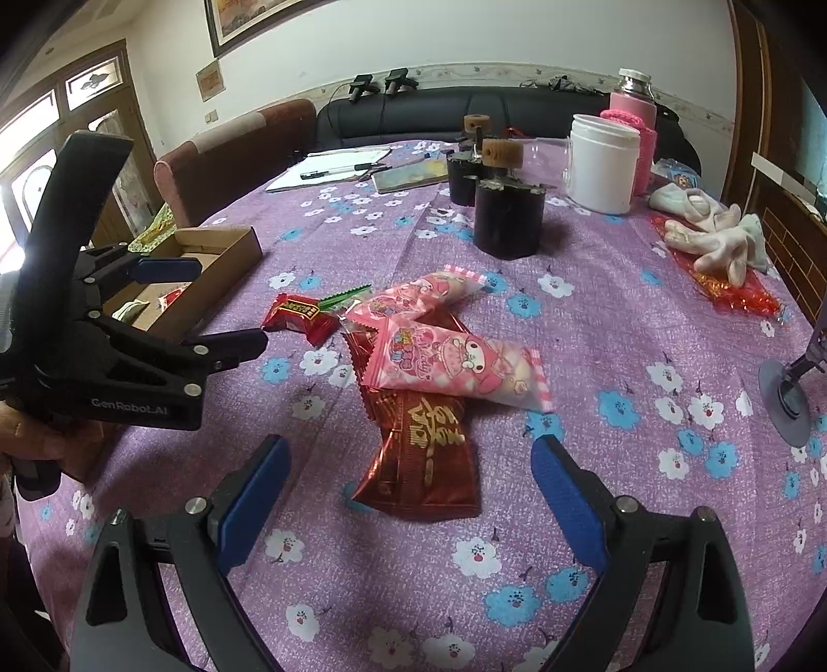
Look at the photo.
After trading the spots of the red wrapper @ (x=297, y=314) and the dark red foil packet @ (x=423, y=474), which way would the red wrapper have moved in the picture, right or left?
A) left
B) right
B) right
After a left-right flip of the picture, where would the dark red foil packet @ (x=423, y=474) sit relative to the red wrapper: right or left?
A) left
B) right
A) left
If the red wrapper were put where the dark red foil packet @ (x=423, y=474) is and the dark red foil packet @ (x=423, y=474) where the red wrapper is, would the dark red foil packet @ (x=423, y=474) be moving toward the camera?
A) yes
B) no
B) no
